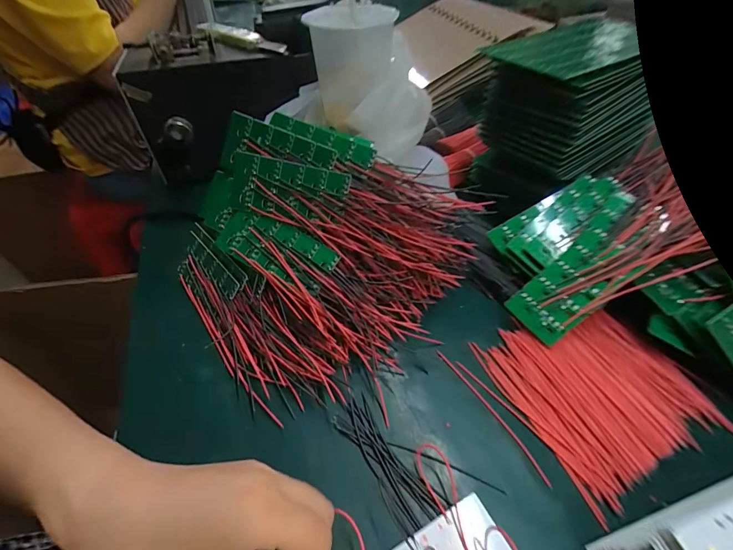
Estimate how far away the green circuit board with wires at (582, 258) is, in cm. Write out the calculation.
Opposite edges: (623, 197), (509, 311)
Physical span ≈ 13.1 cm
Span in pixels = √((623 - 509)² + (311 - 197)²) = 161 px
Focal length ≈ 360 px
Depth = focal length · physical span / span in pixels = 360 · 13.1 / 161 = 29.3 cm
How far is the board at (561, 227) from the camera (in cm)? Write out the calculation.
Opposite edges: (506, 258), (617, 181)
Physical span ≈ 12.3 cm
Span in pixels = √((617 - 506)² + (258 - 181)²) = 135 px
Depth = focal length · physical span / span in pixels = 360 · 12.3 / 135 = 32.8 cm
